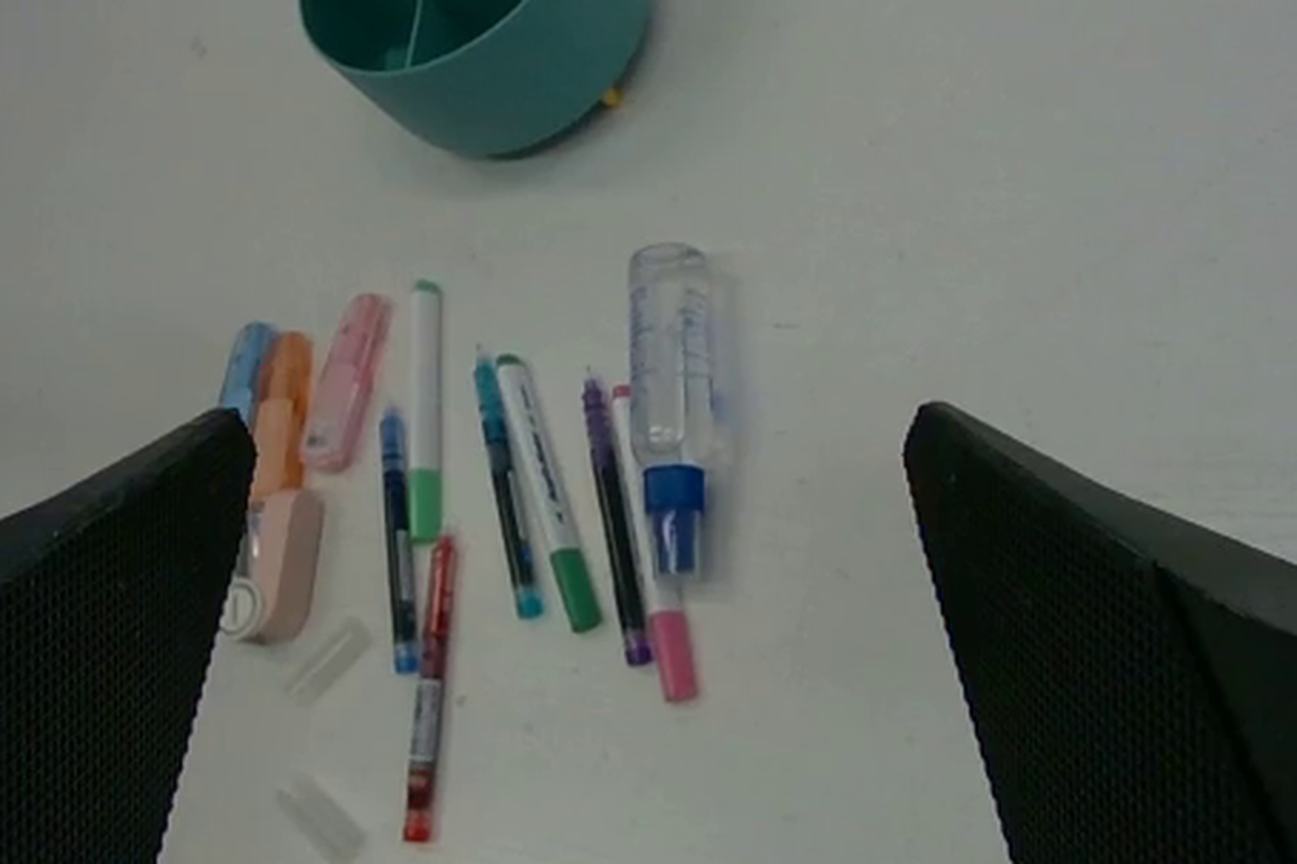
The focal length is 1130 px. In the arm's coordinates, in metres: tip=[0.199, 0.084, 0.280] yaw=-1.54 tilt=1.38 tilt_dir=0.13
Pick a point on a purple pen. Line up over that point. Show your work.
Purple pen: at (608, 477)
Spot straight below the gripper: (958, 664)
Gap right in the image ≈ -0.124 m
Gap up in the image ≈ 0.078 m
Image right, in the arm's axes = (cos(yaw), sin(yaw)) = (cos(-1.54), sin(-1.54)) = (0.031, -1.000)
Image up, in the arm's axes = (-sin(yaw), cos(yaw)) = (1.000, 0.031)
Move = gap right · image right + gap up · image up = -0.124 · (0.031, -1.000) + 0.078 · (1.000, 0.031) = (0.074, 0.126) m
Target = tip + move = (0.199, 0.084) + (0.074, 0.126) = (0.273, 0.210) m
Length of the move = √(0.074² + 0.126²) = 0.146 m
Lined up before moving (within 0.02 m)? 0.146 ≥ 0.02, so no
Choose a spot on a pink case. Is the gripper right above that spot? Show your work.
Pink case: at (343, 392)
Spot straight below the gripper: (958, 664)
Gap right in the image ≈ -0.253 m
Gap up in the image ≈ 0.133 m
Image right, in the arm's axes = (cos(yaw), sin(yaw)) = (cos(-1.54), sin(-1.54)) = (0.031, -1.000)
Image up, in the arm's axes = (-sin(yaw), cos(yaw)) = (1.000, 0.031)
Move = gap right · image right + gap up · image up = -0.253 · (0.031, -1.000) + 0.133 · (1.000, 0.031) = (0.125, 0.257) m
Target = tip + move = (0.199, 0.084) + (0.125, 0.257) = (0.324, 0.341) m
Length of the move = √(0.125² + 0.257²) = 0.286 m
Lined up (within 0.02 m)? 0.286 ≥ 0.02, so no
